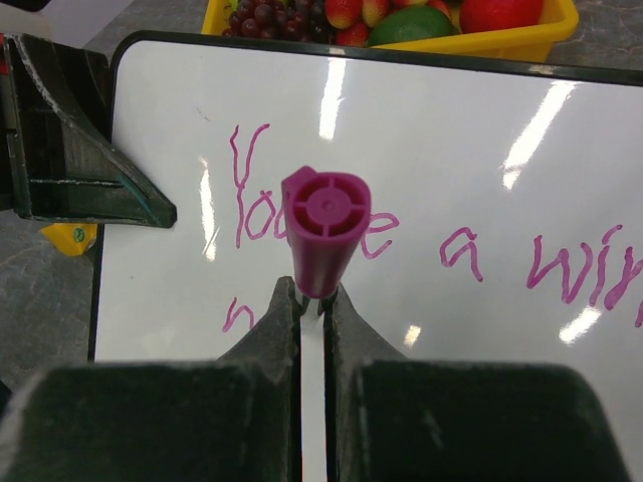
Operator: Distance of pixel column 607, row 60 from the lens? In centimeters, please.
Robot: Roughly 39.9cm
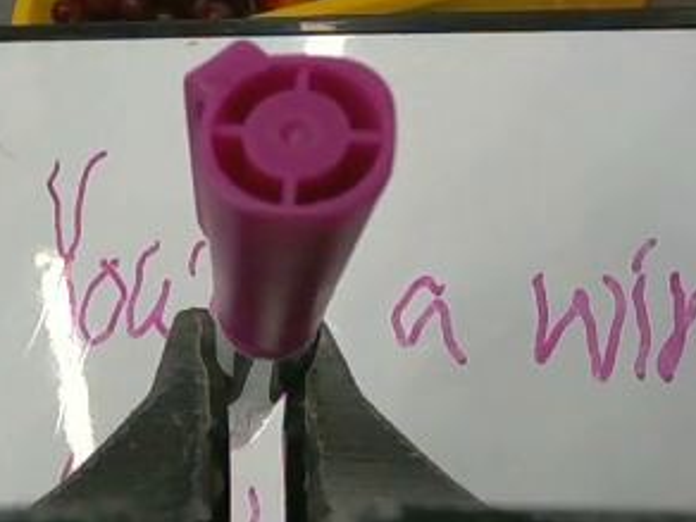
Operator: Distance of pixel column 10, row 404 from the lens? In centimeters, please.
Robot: Roughly 30.7cm
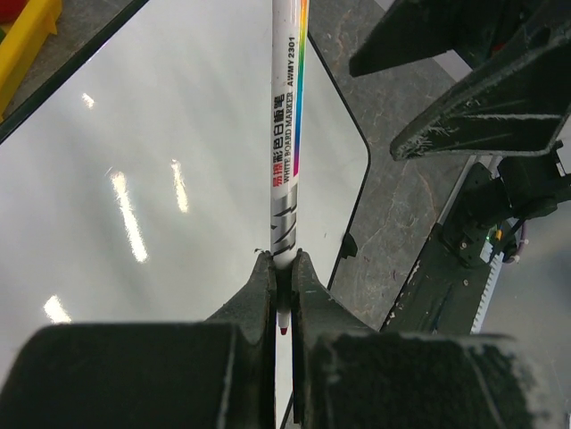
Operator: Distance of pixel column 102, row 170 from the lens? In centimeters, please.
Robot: Roughly 18.9cm
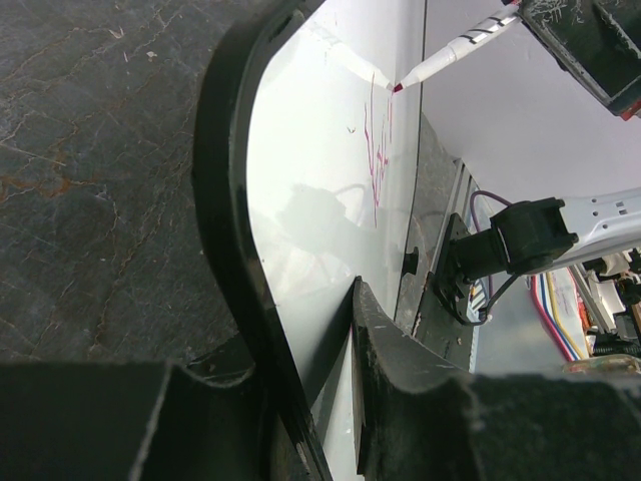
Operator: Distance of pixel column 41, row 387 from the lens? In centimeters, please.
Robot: Roughly 3.3cm
